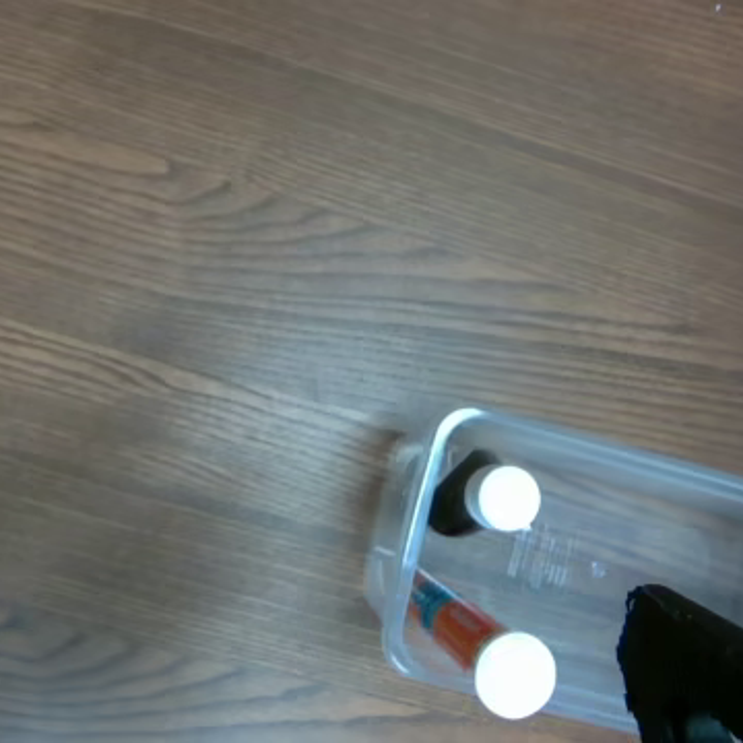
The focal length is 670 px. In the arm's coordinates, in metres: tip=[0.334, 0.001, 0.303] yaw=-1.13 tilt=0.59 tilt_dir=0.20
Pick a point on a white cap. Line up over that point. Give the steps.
White cap: pixel (514, 661)
Spot straight below the gripper: (215, 489)
Offset right in the picture ≈ 0.116 m
Offset up in the picture ≈ -0.060 m
Picture right, in the arm's axes = (cos(yaw), sin(yaw)) = (cos(-1.13), sin(-1.13)) = (0.427, -0.904)
Picture up, in the arm's axes = (-sin(yaw), cos(yaw)) = (0.904, 0.427)
Move = offset right × picture right + offset up × picture up = 0.116 × (0.427, -0.904) + (-0.060) × (0.904, 0.427) = (-0.005, -0.130) m
Target = tip + move = (0.334, 0.001) + (-0.005, -0.130) = (0.329, -0.129) m
Distance to move = √((-0.005)² + (-0.130)²) = 0.130 m
Lined up to begin with (within 0.02 m)? 0.130 ≥ 0.02, so no
